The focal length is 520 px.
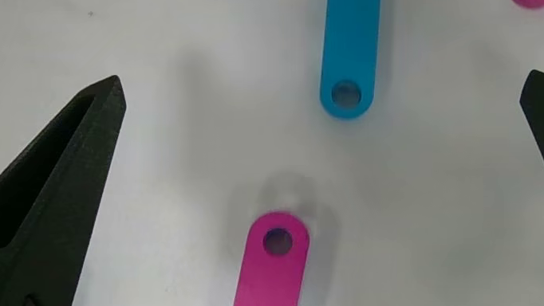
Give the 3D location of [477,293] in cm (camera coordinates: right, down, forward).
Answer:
(6.8, 4.6, 17.3)

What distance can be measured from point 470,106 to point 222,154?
3.38 inches

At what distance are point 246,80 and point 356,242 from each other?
0.07 meters

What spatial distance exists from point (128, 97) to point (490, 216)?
13.0cm

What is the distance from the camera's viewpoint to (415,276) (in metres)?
0.17

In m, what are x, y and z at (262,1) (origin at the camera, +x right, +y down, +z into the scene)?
(-0.003, -0.053, 0.180)

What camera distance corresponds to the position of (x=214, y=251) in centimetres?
17.9

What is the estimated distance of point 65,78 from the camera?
184mm

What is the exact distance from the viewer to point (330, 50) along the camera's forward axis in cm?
17.0

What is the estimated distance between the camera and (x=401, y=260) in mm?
175

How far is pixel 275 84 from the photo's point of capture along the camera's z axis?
7.05 inches

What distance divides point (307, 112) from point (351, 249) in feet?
0.16

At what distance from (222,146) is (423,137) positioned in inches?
2.70

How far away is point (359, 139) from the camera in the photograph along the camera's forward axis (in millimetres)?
177

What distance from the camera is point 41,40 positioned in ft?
0.61

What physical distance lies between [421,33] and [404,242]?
0.07 metres

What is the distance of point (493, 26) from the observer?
17.4cm

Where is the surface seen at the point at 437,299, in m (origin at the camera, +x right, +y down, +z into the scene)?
(0.055, 0.048, 0.174)
